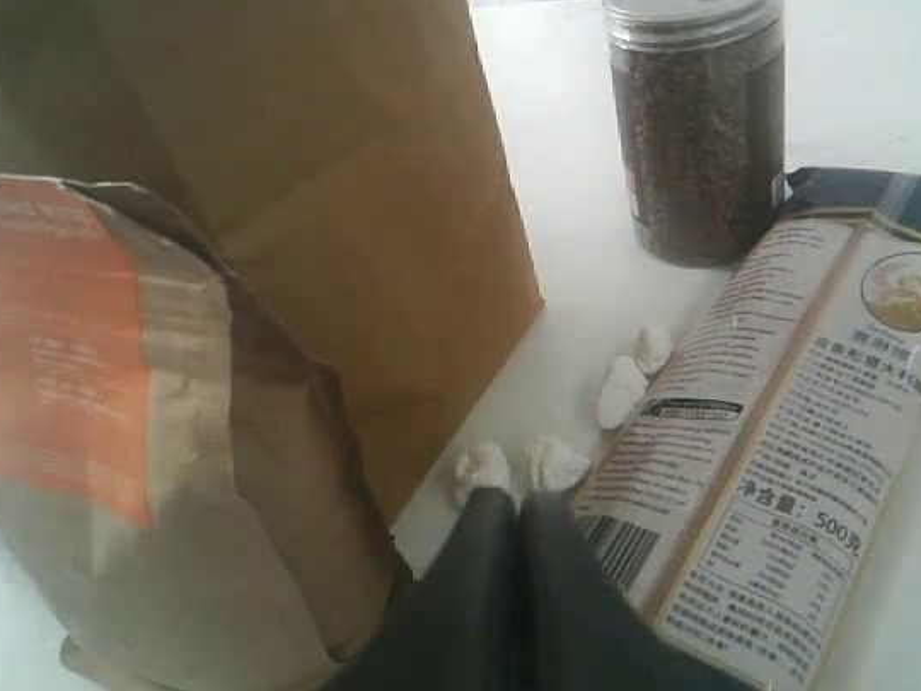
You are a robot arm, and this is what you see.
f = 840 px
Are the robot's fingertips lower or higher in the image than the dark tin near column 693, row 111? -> Lower
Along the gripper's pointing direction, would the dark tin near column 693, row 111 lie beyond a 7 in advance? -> Yes
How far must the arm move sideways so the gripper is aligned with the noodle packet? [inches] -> Right by 3.5 in
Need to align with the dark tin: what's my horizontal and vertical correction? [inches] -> Right by 3.0 in / up by 1.3 in
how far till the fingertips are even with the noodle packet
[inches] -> About 5.7 in
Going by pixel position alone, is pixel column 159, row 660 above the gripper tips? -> No
